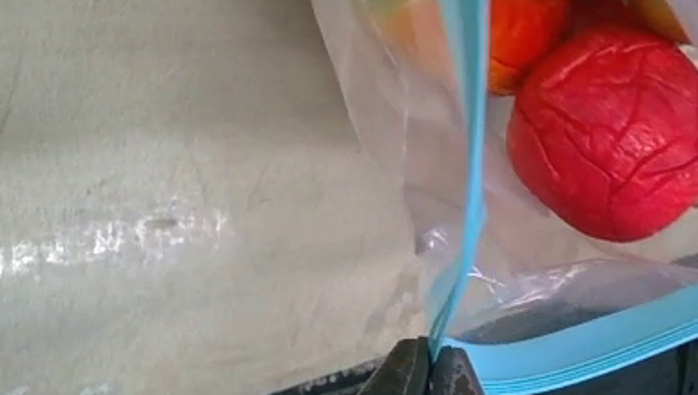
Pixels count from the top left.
Operator: Estimate how far from the lens the spot at 359,98 is. Give it in cm. Tell me briefly.
Robot: About 24.8 centimeters from the camera.
Operator: Given the spot at 189,191 and the spot at 684,26, return the one closer to the camera. Tell me briefly.
Robot: It's the spot at 684,26.
Operator: If you measured from the camera, would the spot at 58,345 or the spot at 334,390 be closer? Tell me briefly.
Robot: The spot at 58,345.
